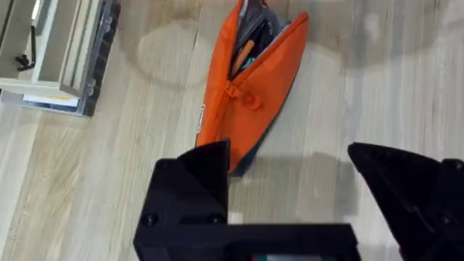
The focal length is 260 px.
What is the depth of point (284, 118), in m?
0.373
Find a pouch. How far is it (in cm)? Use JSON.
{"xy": [245, 96], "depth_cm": 30.9}
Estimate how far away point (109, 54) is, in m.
0.429
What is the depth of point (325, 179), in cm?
35.2
